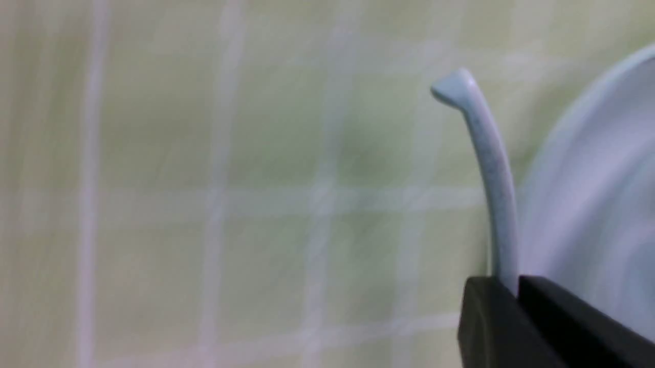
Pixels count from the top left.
Q1. Give the depth of the surface at [292, 28] relative to the camera. Report lengths in metres. Digits only.
A1. 0.176

Q2. In this picture, how far from the camera is the surface at [452, 332] (metres)? Digits only.
A2. 0.211

Q3. i need the depth for the surface at [638, 211]
Report lengths in metres. Digits only.
A3. 0.227

Q4. Could you tell me how far apart the surface at [292, 28] and the surface at [13, 189] really are (metres)? Digits only.
A4. 0.111

Q5. quick q: the surface at [13, 189] under 0.2 metres from the cam?
A5. yes

